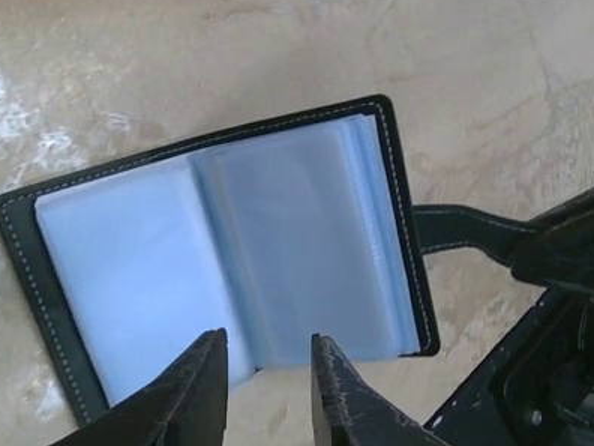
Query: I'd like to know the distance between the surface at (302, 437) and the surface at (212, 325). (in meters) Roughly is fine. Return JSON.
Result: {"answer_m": 0.08}
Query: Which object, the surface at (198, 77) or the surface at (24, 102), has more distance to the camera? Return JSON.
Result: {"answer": "surface at (198, 77)"}
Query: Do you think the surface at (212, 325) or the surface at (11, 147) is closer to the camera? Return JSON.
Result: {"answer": "surface at (11, 147)"}
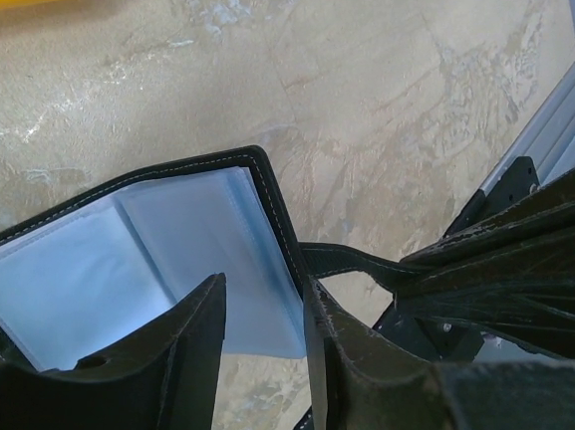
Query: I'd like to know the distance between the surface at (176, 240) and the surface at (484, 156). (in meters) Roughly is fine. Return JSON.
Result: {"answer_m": 0.30}
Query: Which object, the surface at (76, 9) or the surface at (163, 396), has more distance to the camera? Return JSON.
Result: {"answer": "surface at (76, 9)"}
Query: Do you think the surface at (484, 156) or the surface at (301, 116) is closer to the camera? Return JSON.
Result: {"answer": "surface at (301, 116)"}
